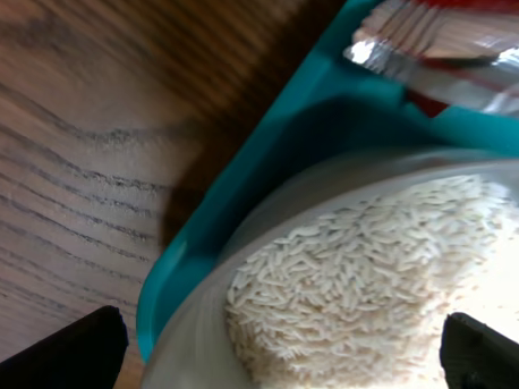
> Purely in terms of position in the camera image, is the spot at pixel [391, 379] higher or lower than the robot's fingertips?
lower
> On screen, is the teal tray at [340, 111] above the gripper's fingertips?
yes
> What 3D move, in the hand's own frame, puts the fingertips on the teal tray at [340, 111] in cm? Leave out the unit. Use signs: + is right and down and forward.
+1.5, -5.1, +2.0
